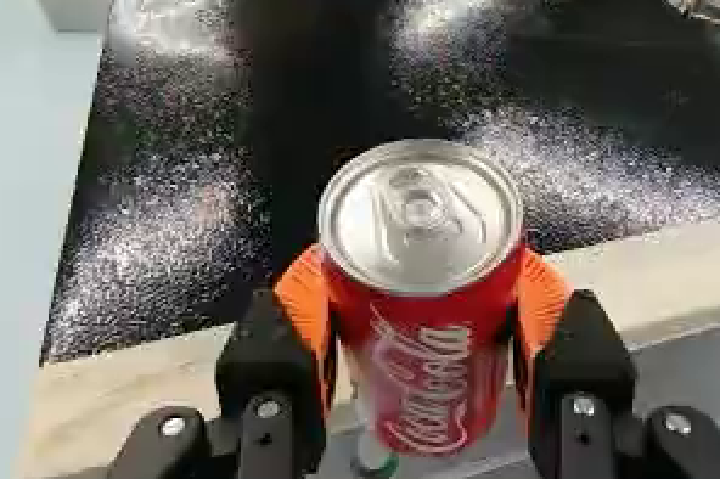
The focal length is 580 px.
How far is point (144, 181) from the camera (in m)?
0.338
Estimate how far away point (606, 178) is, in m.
0.347
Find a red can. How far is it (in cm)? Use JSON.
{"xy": [422, 217], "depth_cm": 16.4}
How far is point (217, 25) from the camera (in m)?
0.461
